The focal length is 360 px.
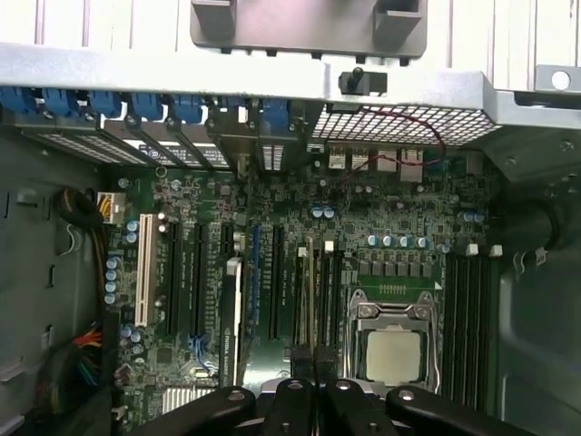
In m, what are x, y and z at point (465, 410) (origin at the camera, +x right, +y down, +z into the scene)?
(0.046, 0.049, 0.093)

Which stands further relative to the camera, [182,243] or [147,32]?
[147,32]

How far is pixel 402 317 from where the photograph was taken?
0.948ft

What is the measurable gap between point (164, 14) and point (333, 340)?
0.312 metres

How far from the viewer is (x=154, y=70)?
140 millimetres

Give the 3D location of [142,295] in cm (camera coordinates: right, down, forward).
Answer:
(-11.1, 5.5, 27.2)

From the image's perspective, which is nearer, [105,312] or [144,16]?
[105,312]

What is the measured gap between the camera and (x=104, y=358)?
26.1cm

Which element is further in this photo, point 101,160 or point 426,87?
point 101,160

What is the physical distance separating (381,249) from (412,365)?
96 mm

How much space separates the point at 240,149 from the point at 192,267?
120 millimetres

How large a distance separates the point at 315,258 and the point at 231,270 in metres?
0.081

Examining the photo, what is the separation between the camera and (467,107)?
0.146 meters

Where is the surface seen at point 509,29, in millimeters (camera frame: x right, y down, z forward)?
(202, -178, 326)

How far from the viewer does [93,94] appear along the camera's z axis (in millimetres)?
162

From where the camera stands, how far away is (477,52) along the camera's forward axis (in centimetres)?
32.4

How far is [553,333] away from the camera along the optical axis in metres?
0.243

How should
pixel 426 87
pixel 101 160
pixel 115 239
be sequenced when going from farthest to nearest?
pixel 115 239 > pixel 101 160 > pixel 426 87

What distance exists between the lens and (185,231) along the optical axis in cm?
28.8

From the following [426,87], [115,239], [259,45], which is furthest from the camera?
[259,45]

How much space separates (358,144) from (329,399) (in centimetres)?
19.9

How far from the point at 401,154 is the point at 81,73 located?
210 mm

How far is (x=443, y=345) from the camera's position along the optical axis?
0.294 m
